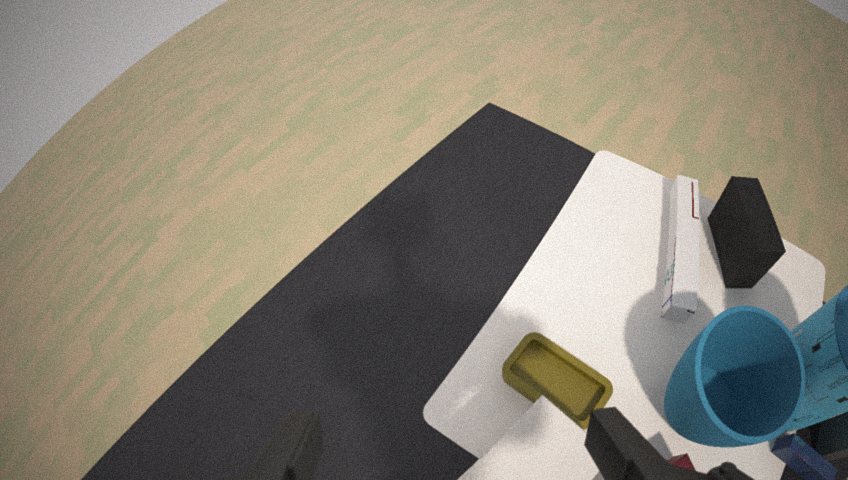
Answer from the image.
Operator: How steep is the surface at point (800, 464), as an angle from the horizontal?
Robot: Roughly 89 degrees.
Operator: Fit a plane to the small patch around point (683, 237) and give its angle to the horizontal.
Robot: Roughly 0 degrees.
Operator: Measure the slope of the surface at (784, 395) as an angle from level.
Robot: Roughly 87 degrees.
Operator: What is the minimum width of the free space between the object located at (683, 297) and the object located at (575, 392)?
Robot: Roughly 0.071 m.
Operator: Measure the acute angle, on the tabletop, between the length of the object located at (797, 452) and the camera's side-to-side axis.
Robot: Roughly 46 degrees.
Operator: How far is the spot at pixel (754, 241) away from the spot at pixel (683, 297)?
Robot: Roughly 0.071 m.
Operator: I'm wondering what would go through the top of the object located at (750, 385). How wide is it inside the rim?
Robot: Roughly 0.074 m.
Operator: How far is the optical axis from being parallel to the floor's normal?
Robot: Roughly 35 degrees.
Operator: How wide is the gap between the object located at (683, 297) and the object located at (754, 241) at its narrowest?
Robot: Roughly 0.018 m.
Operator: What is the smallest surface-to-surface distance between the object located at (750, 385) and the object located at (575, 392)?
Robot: Roughly 0.038 m.
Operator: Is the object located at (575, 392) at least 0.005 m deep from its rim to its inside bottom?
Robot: Yep.
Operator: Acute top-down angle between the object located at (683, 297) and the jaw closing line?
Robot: Roughly 68 degrees.
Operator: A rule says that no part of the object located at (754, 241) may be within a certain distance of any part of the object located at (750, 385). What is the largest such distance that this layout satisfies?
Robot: Roughly 0.062 m.
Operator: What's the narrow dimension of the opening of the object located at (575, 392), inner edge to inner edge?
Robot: Roughly 0.029 m.
